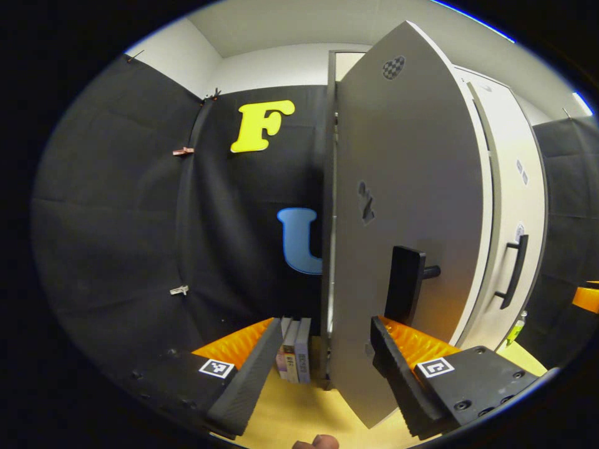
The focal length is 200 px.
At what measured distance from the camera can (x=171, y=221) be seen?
0.72 m

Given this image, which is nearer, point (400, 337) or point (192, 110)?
point (400, 337)

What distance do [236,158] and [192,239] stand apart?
0.47m

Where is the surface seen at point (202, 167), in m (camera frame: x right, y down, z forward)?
(-0.471, -0.305, 0.838)

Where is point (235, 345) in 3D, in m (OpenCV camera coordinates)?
(-0.041, 0.080, 0.093)

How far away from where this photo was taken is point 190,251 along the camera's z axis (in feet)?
2.66

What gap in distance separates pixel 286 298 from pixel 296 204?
0.47m

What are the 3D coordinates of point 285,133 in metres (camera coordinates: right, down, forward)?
(-0.077, -0.471, 0.830)

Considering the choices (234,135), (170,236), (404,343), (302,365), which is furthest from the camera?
(234,135)

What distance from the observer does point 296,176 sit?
0.83 m

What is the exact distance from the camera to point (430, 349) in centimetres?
6.9

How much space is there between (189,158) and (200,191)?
0.20 meters

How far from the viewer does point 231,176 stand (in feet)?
2.82

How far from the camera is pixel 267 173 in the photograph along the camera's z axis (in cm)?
84.7

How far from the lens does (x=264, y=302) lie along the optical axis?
0.86m

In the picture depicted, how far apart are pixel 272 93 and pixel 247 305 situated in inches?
48.14

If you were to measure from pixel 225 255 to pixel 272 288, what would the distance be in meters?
0.27

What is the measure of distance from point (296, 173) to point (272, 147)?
18.4 centimetres

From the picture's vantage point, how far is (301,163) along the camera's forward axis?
0.83 metres

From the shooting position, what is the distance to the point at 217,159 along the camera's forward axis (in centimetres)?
85.5

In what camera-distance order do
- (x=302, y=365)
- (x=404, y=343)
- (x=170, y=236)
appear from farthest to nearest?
(x=170, y=236) > (x=302, y=365) > (x=404, y=343)

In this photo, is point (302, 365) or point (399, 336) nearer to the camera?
point (399, 336)

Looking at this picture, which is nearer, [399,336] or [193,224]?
[399,336]
